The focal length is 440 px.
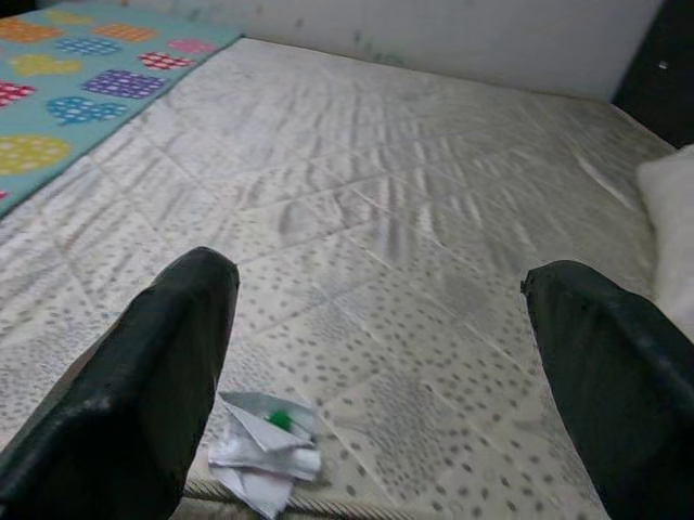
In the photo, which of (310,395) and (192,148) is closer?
(310,395)

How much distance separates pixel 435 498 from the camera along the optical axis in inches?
12.94

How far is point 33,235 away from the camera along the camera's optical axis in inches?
19.74

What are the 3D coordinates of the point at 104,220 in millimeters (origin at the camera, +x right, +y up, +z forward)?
(-297, 44, 541)

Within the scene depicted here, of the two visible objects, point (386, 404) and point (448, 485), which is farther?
point (386, 404)

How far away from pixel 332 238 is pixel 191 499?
345 mm

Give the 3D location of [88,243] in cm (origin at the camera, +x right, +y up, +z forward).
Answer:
(-29.6, 1.5, 50.4)

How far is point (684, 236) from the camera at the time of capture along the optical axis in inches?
22.21

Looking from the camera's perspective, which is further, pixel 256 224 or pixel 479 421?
pixel 256 224

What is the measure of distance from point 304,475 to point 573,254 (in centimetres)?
52.5

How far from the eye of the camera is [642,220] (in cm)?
79.5

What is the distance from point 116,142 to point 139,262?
31.9 cm

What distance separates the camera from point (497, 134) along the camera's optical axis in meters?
1.024

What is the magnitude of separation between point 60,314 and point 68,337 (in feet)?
0.108

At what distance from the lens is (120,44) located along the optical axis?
1.088 m

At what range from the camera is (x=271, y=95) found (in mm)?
984

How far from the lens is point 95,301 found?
17.22 inches

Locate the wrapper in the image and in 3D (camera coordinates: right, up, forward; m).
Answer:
[268, 447], at (-0.055, -0.135, 0.310)
